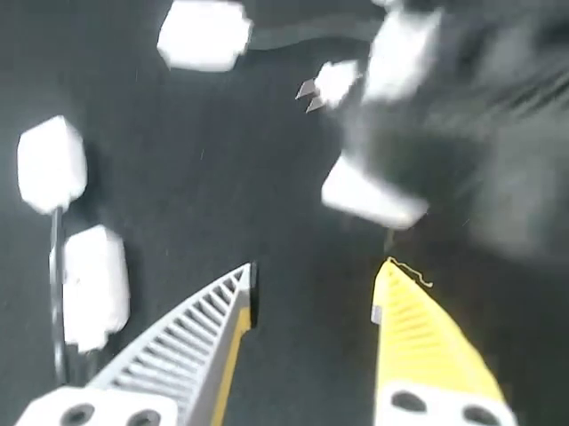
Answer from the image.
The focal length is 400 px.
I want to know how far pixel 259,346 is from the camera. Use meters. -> The camera is 0.193m from pixel 259,346.
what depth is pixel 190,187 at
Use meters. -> Approximately 0.234m.
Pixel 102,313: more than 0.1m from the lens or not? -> yes
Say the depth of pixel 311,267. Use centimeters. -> It's 20.4cm away.
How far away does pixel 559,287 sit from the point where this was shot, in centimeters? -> The camera is 18.2cm from pixel 559,287.
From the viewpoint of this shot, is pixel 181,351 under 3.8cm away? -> no
